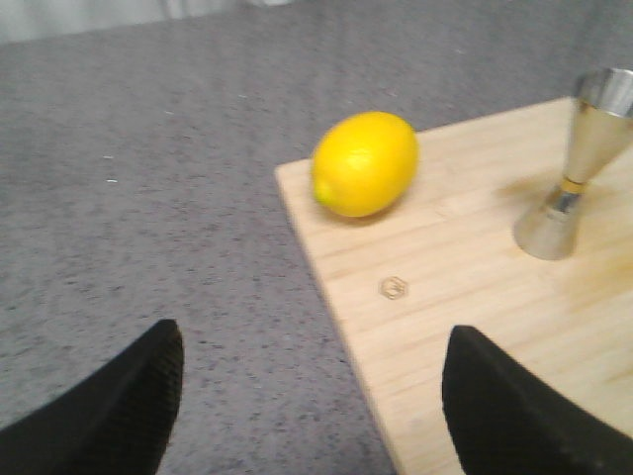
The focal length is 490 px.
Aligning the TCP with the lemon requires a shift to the right.
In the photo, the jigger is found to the right of the gripper.
